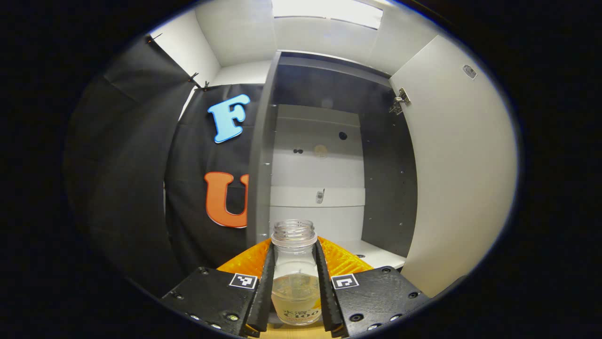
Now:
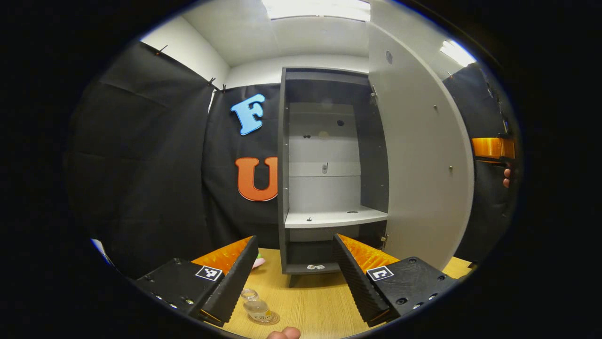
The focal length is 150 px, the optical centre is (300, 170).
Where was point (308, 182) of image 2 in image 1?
[295, 214]
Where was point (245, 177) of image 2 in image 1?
[215, 196]
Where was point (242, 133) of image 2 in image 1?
[217, 140]
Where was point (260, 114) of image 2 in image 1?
[241, 118]
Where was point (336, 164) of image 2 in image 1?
[335, 191]
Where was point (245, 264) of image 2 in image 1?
on the gripper
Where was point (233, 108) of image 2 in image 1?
[211, 109]
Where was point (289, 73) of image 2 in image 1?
[284, 58]
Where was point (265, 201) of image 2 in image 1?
[238, 228]
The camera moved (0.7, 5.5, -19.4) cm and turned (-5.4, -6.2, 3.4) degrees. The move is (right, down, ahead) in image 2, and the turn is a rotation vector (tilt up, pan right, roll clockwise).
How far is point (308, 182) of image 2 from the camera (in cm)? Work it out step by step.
Match in image 1: (295, 214)
Lens distortion: too large to triangulate
Depth by eye ≈ 67.5 cm
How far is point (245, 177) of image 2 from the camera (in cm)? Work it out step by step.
Match in image 1: (215, 196)
Lens distortion: too large to triangulate
Depth by eye ≈ 85.0 cm
